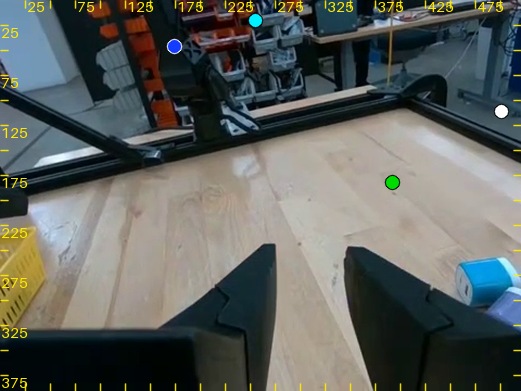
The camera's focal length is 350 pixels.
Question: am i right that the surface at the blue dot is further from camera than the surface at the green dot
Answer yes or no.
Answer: yes

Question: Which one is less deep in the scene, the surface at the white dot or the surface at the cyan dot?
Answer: the surface at the cyan dot

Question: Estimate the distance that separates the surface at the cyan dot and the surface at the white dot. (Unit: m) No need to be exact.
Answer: approx. 2.0 metres

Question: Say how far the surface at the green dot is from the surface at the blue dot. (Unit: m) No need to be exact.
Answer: approx. 0.4 metres

